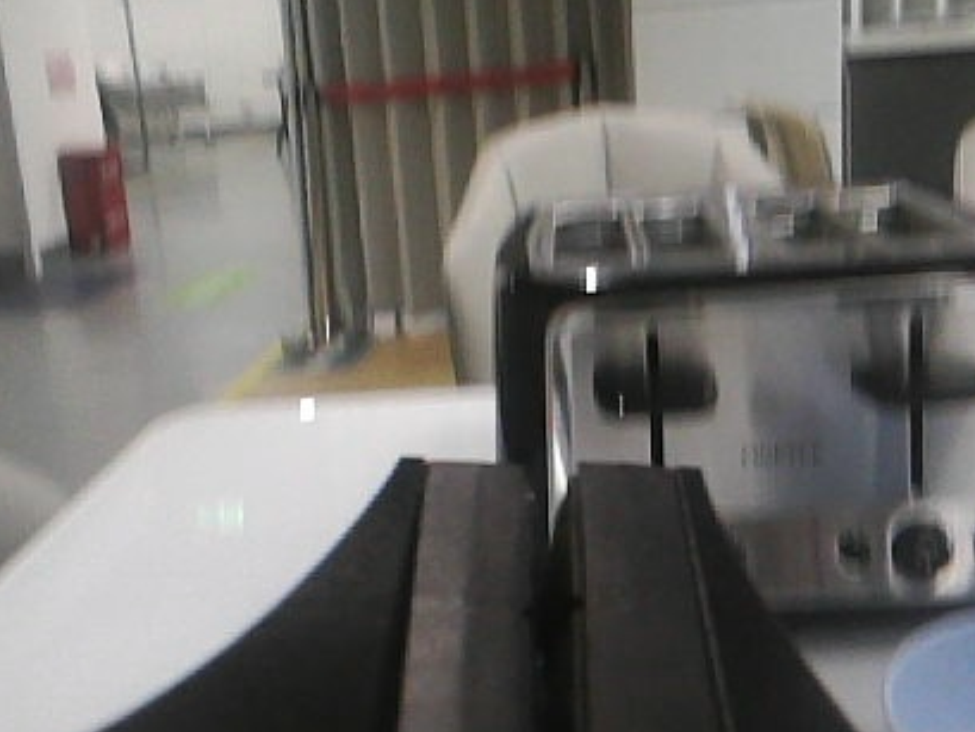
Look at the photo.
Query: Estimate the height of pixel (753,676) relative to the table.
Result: It's 239 millimetres up.
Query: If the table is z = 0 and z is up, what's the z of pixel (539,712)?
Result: Its height is 239 millimetres.
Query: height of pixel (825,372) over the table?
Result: Its height is 129 millimetres.
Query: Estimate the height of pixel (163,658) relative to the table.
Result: Its height is 0 millimetres.
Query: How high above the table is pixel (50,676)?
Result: It's 0 millimetres up.
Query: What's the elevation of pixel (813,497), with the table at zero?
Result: It's 71 millimetres up.
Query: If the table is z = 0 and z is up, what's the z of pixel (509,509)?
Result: It's 242 millimetres up.
